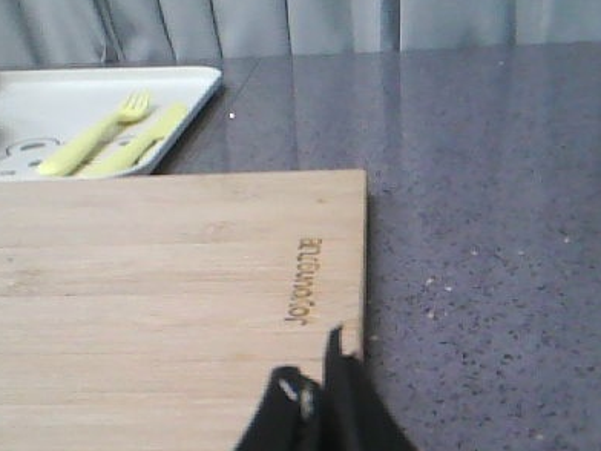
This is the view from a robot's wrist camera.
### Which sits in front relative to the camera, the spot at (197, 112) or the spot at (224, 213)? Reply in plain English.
The spot at (224, 213) is closer to the camera.

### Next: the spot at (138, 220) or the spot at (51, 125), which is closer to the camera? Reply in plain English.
The spot at (138, 220) sits closer.

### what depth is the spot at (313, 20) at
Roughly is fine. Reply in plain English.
Looks like 29 in.

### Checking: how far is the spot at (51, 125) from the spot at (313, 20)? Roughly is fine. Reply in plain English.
I get 12 in.

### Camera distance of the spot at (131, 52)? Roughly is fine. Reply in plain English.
Around 31 in.

